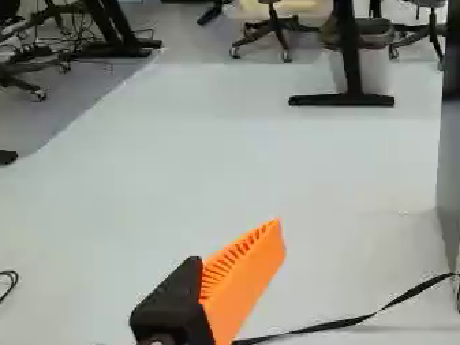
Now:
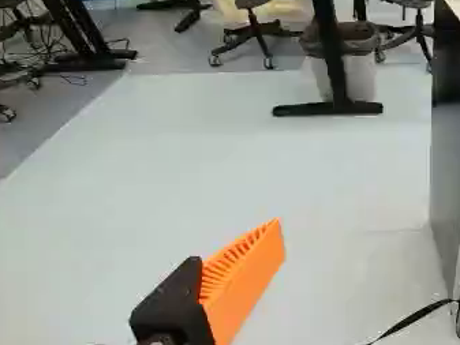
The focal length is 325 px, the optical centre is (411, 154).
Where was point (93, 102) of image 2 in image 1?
[119, 87]
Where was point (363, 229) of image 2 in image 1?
[372, 212]
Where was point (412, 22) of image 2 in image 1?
[426, 21]
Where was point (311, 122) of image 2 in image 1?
[325, 112]
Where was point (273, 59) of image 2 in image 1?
[291, 52]
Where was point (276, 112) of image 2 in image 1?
[292, 102]
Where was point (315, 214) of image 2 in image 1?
[327, 196]
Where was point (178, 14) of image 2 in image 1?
[200, 8]
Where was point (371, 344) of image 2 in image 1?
[376, 313]
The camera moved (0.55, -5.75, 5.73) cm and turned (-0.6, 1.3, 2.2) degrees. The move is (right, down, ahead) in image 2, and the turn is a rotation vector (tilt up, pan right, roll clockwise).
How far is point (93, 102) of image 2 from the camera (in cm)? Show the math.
In image 1: (119, 87)
Lens distortion: too large to triangulate
Estimated depth ≈ 183.0 cm
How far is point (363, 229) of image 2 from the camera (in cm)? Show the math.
In image 1: (372, 212)
Lens distortion: small
Corrected for the turn = (372, 212) rotated by (0.6, -1.3, -2.2) degrees = (367, 210)
Shift in y = 210 - 229 = -19 px
Pixels from centre = 210 - 154 = 56 px
Depth = (focal length × move down - pixels from centre × move ahead) / shift = (325 × (-5.75) - 56 × 5.73) / (-19) = (-1868.75 - 320.88) / (-19) = -2189.63 / (-19) = 115.2 cm
